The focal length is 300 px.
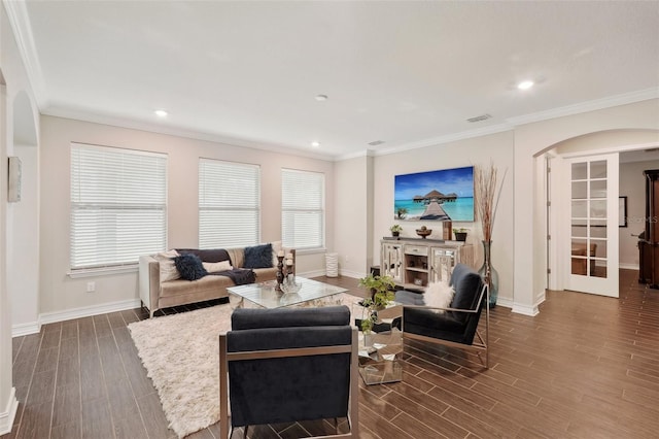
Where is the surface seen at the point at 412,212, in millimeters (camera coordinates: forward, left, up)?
(5828, -1600, 129)

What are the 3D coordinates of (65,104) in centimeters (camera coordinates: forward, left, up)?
(386, 338, 147)

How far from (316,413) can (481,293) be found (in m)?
1.85

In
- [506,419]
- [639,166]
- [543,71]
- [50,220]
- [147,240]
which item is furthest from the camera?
[639,166]

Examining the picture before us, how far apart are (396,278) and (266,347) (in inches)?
168

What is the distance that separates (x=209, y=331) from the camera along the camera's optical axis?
140 inches

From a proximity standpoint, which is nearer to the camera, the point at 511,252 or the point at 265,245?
the point at 511,252

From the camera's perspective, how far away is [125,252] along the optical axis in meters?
4.54

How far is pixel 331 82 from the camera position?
321 cm

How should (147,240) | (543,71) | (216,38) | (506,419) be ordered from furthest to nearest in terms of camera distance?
(147,240)
(543,71)
(216,38)
(506,419)

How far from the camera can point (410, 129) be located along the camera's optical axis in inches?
196

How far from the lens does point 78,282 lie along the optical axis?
416cm

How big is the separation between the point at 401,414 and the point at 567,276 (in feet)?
16.8

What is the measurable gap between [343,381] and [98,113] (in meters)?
4.76

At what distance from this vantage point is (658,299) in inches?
191

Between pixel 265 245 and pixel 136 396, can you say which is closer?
pixel 136 396

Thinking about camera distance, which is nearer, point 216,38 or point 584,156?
point 216,38

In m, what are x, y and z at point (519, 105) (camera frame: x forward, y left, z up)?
(3.84, -2.41, 1.45)

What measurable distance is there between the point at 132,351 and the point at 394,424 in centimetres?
268

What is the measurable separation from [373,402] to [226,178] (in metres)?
4.53

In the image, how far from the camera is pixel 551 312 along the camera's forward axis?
430 cm

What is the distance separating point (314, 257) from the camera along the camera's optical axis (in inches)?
268

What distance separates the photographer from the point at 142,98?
366cm
